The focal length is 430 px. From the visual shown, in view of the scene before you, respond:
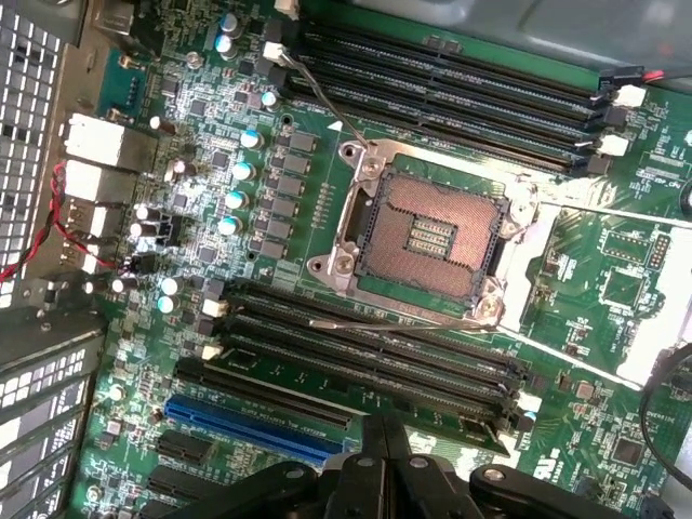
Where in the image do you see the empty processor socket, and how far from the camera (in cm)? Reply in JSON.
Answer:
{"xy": [426, 233], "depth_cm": 20.1}

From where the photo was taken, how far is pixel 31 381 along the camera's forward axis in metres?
0.173

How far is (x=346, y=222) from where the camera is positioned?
0.658ft

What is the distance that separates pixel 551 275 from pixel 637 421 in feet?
0.271

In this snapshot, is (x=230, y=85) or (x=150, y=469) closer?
(x=230, y=85)

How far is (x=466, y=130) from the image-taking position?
19.1cm

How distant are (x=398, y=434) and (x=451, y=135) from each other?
0.129m

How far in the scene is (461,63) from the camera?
0.189 m

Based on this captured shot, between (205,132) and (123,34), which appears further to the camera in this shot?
(205,132)

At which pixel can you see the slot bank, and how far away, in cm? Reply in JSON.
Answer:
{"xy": [368, 351], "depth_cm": 20.5}

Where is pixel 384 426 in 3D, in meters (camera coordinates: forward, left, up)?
(0.135, -0.012, -0.051)

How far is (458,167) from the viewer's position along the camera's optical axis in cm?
19.7

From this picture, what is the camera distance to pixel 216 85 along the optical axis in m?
0.201

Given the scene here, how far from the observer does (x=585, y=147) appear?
0.597 ft

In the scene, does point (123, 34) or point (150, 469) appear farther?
point (150, 469)

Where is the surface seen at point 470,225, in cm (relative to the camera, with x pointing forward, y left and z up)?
(19.7, -5.8, 1.8)

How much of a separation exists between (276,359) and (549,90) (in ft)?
0.576

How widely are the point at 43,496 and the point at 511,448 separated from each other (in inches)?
9.09

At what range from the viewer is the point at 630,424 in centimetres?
20.2
